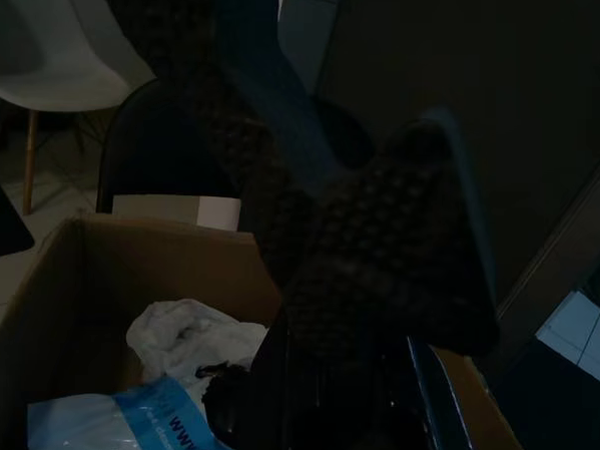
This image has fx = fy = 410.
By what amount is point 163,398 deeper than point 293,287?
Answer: 354 mm
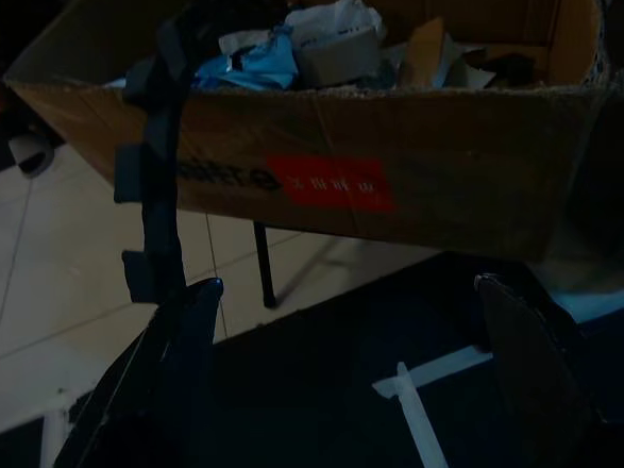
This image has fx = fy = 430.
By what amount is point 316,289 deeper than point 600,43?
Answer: 668 mm
